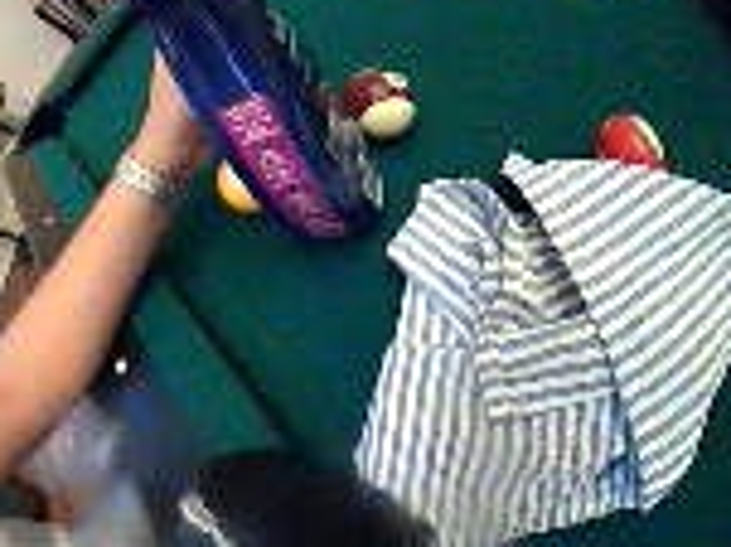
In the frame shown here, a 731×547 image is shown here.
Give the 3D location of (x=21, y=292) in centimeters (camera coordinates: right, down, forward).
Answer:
(-186.0, 5.2, 148.1)

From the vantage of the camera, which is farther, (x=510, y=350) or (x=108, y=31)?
(x=108, y=31)

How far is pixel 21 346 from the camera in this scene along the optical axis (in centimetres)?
21.7

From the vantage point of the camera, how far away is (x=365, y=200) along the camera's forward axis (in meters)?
0.281

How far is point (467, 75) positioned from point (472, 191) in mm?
138

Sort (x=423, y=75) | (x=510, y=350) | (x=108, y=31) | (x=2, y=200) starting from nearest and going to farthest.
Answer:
(x=510, y=350)
(x=423, y=75)
(x=108, y=31)
(x=2, y=200)

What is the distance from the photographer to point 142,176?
25.2 centimetres

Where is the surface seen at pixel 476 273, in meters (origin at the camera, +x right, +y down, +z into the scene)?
(0.073, -0.001, 0.259)

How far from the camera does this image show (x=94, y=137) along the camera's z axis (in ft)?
1.525

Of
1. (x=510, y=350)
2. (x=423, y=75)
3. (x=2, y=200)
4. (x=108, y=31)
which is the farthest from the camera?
(x=2, y=200)

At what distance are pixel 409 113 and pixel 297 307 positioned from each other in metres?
0.177

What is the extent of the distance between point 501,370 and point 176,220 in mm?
329

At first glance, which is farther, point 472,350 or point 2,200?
point 2,200

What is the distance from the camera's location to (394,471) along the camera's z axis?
0.240 metres

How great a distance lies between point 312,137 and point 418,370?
6.20 inches

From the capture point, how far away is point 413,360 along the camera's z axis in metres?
0.257

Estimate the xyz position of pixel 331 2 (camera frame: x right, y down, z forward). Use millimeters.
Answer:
(-8, -319, 410)

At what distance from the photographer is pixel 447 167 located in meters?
0.314

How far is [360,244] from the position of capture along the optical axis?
1.018 feet

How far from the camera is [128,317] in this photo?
0.980ft

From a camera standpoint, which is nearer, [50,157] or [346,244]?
[346,244]

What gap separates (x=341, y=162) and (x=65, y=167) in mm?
439

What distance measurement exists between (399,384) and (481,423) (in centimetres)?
5.8
